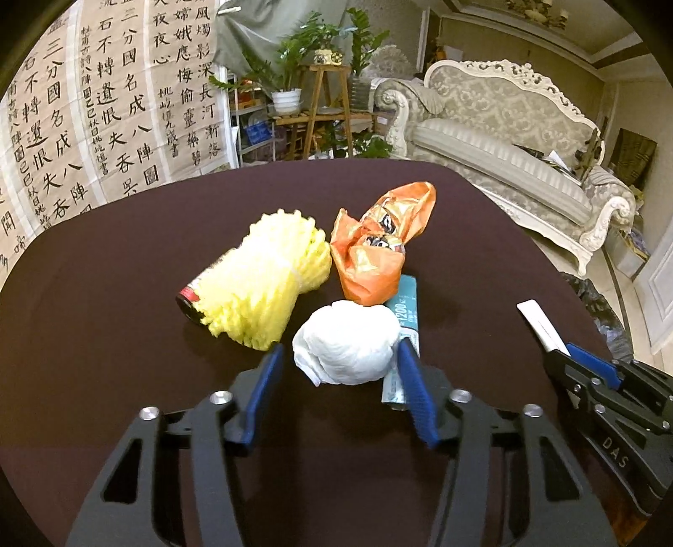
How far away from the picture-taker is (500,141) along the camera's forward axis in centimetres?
119.5

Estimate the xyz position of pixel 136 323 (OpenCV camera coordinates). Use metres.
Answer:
(-0.139, 0.027, 0.134)

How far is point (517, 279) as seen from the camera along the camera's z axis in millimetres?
186

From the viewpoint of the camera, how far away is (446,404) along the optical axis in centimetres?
7.2

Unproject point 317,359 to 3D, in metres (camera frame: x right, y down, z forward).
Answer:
(-0.010, 0.035, 0.113)

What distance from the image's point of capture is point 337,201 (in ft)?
0.790

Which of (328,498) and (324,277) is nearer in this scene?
(328,498)

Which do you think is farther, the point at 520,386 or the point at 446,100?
the point at 446,100

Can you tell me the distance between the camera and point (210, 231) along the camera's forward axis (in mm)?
201

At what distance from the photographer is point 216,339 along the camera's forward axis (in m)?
0.134

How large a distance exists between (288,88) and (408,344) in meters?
1.378

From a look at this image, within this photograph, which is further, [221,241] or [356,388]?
[221,241]

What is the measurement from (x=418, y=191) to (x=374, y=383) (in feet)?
0.391

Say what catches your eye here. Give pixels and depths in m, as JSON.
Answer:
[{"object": "white wad", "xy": [347, 343], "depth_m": 0.103}]

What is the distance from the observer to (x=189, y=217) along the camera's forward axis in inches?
8.52

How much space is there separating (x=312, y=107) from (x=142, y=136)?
2.606 feet

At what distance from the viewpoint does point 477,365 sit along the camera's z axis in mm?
133

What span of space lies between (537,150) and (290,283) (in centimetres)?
216.9
